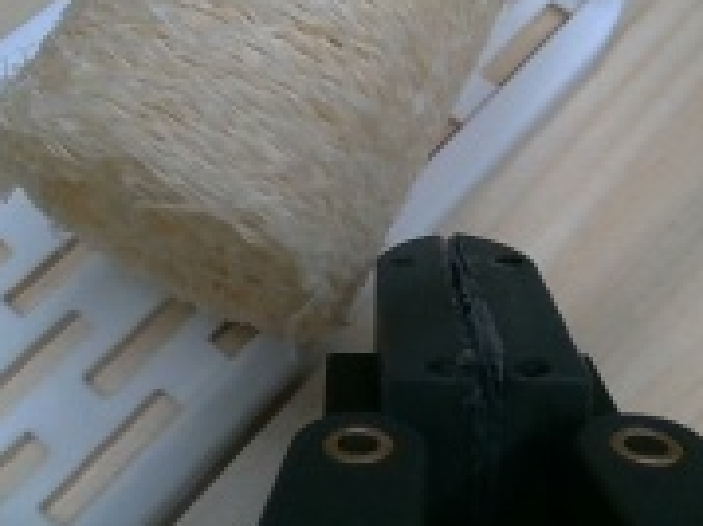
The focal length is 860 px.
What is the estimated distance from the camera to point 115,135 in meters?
0.09

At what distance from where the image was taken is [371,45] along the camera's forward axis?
96 millimetres

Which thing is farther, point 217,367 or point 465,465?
point 217,367

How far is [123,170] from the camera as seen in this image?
87mm

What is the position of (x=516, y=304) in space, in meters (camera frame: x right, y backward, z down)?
(0.017, -0.088, 0.004)

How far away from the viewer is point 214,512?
11.6 cm

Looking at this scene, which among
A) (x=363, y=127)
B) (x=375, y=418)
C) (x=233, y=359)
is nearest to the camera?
(x=375, y=418)

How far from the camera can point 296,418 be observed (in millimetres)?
121

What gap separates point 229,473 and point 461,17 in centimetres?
6.8

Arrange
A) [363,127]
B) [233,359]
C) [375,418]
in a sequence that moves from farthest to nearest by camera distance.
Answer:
[233,359]
[363,127]
[375,418]

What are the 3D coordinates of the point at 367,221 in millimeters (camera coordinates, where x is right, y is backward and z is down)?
(2, -92, -4)

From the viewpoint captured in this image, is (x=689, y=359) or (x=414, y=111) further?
(x=689, y=359)

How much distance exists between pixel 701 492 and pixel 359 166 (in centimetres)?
5.1

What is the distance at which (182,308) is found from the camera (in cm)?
12.6

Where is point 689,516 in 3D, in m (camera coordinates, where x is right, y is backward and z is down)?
(0.025, -0.062, 0.018)

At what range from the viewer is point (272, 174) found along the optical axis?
0.09 m

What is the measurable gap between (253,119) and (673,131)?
3.25 inches

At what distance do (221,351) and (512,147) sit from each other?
56mm

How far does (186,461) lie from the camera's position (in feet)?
0.38

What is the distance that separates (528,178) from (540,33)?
29 mm

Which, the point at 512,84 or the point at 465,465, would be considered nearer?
the point at 465,465

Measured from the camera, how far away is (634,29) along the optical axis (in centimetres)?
15.1

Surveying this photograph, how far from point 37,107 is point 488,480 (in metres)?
0.06
